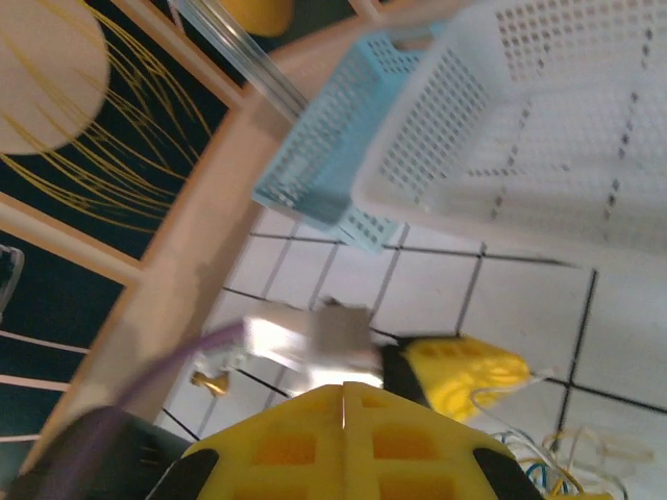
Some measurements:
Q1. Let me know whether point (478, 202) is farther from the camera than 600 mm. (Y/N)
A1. N

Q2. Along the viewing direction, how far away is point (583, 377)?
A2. 304 mm

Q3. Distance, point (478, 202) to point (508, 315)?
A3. 129 mm

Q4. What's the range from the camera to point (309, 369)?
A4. 149 mm

